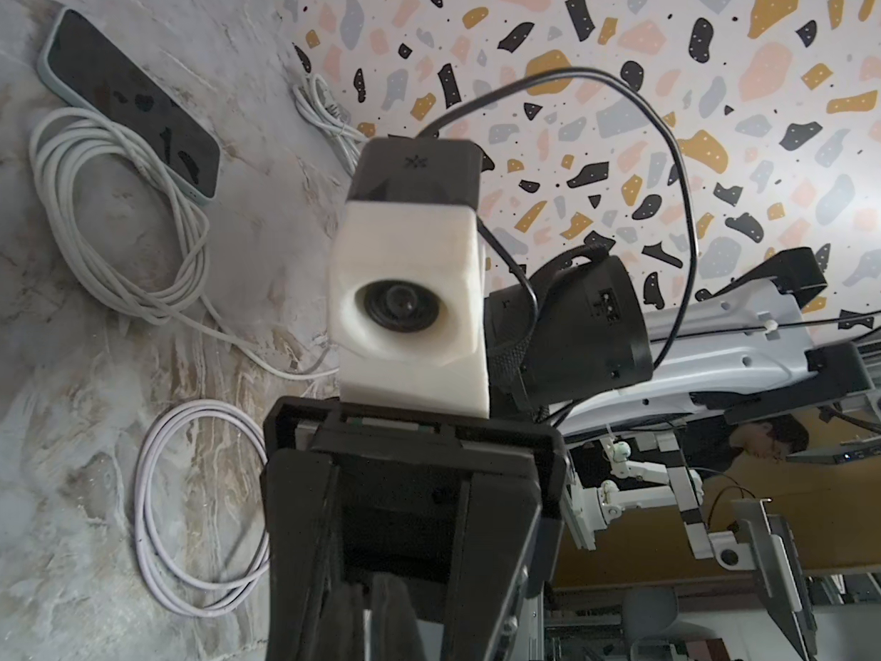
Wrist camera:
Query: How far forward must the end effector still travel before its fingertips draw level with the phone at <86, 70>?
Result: 32.8 cm
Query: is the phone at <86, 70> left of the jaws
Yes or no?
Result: yes
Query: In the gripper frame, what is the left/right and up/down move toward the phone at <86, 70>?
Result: 20.5 cm to the left and 9.2 cm up
